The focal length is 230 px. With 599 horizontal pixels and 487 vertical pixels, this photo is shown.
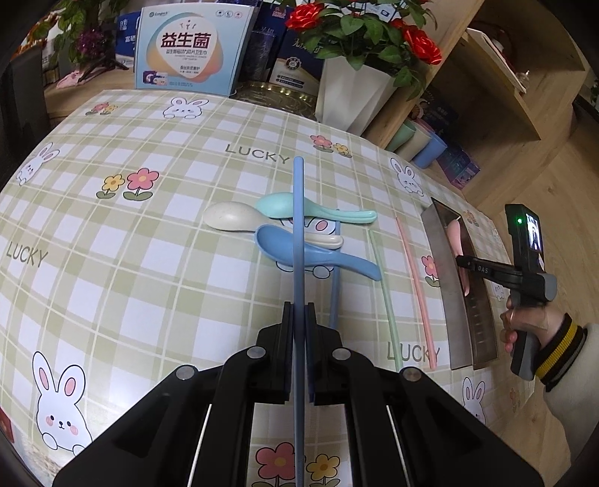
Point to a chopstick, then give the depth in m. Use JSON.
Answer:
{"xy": [299, 227], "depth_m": 0.140}

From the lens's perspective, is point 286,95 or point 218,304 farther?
point 286,95

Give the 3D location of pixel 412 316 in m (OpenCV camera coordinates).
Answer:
(0.139, 0.082, 0.247)

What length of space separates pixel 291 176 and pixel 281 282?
156 millimetres

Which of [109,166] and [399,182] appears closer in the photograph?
[109,166]

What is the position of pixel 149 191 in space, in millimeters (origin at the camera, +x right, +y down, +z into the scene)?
(-167, -65, 215)

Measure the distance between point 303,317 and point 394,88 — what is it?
48.3 cm

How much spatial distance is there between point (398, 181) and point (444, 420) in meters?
0.44

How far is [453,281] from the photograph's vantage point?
10.50 inches

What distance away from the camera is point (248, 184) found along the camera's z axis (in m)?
0.27

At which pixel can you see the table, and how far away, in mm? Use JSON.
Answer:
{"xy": [150, 262], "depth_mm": 178}

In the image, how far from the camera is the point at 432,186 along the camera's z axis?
0.48 m

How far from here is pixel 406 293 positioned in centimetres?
26.3

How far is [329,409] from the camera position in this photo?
0.16m

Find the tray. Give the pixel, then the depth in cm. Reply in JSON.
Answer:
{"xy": [442, 270], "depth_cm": 29.7}

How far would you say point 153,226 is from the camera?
197 mm

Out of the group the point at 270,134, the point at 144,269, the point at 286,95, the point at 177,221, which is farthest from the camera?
the point at 286,95

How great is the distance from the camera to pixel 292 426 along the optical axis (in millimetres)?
147

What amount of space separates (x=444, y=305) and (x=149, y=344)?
0.35 metres

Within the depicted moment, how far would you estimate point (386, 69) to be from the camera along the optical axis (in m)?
0.29
